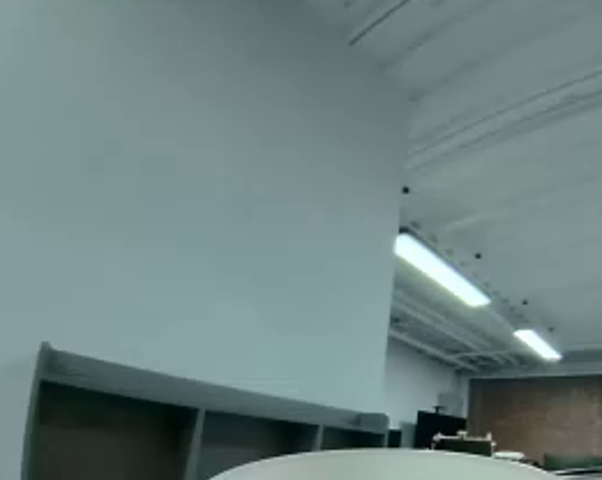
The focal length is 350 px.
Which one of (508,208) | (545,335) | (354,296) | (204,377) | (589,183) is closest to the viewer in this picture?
(204,377)

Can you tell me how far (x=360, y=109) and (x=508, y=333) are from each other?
4.00 m

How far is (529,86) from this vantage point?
5.097ft

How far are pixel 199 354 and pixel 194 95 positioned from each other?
2.435ft

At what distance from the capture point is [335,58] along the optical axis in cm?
154.4

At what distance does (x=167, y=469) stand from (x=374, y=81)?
1716 mm

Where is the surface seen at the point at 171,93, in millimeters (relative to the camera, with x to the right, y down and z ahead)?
(-364, -427, 1042)

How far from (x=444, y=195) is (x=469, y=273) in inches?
46.64

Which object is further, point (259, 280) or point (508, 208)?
point (508, 208)

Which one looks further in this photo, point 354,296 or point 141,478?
point 354,296

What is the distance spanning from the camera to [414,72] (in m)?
1.73

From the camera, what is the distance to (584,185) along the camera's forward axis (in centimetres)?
188.5

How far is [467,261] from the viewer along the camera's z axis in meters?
3.05

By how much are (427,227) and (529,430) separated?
12.421 ft

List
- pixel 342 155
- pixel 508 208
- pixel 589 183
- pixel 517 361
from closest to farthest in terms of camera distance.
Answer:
pixel 342 155 → pixel 589 183 → pixel 508 208 → pixel 517 361

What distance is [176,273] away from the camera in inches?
34.56

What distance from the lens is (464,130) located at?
191.3cm

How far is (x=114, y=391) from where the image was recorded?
23.79 inches

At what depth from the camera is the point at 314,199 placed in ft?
4.00

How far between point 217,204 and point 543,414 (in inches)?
208.96

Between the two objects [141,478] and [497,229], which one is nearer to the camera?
[141,478]

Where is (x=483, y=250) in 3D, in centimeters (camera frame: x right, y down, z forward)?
(153.7, 1.0, 281.2)

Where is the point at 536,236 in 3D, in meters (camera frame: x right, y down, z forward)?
(1.806, -0.147, 2.449)
